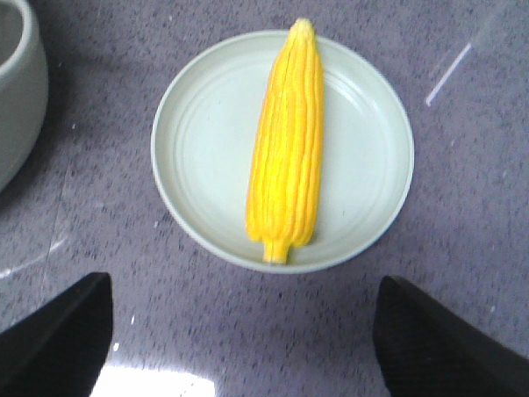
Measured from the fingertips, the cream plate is 25.3 cm away.
